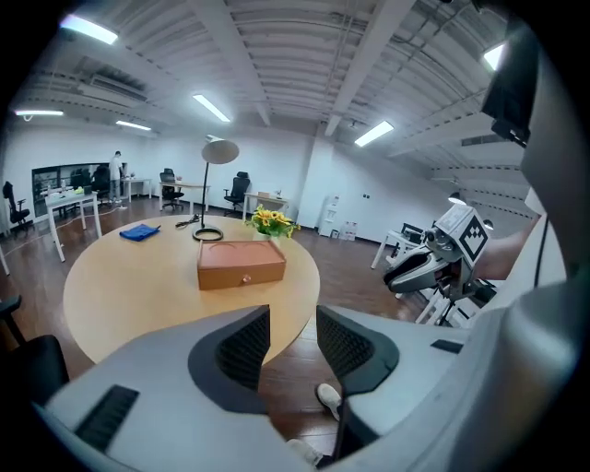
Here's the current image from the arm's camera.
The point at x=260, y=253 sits 0.41m from the camera.
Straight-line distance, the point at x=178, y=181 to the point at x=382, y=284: 4.70m.
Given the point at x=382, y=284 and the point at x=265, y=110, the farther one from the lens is the point at x=265, y=110.
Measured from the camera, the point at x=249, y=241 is 0.46m away.
